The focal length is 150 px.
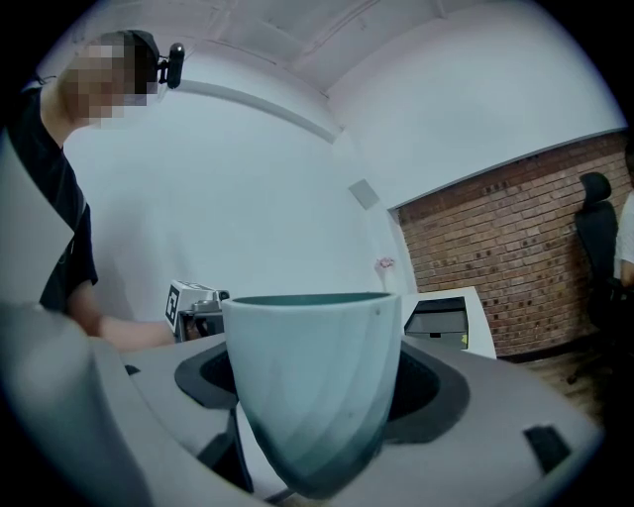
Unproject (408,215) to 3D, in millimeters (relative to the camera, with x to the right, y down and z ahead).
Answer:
(702, -296, 1039)

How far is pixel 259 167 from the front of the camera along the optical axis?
1.975ft

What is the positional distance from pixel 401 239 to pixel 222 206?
1150mm

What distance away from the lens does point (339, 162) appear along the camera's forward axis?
3.439 ft

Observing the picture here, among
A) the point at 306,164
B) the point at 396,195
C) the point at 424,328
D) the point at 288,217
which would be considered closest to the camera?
the point at 424,328

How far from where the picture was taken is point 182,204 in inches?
15.02

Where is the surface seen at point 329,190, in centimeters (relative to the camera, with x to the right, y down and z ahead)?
(7.1, -39.0, 88.5)

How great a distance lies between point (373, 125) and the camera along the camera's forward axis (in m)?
0.97

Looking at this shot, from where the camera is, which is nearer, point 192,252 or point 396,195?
point 192,252

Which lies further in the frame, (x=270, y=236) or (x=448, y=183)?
(x=448, y=183)

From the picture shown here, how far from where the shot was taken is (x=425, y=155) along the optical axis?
0.77 m

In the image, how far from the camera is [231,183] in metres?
0.51

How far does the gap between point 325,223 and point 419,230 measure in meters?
0.75

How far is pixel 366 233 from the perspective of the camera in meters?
1.03

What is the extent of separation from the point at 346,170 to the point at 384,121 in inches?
22.23

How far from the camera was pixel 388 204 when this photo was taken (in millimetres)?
1002

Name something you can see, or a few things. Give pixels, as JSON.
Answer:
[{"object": "cup", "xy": [317, 386]}]

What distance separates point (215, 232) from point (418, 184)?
45.82 inches
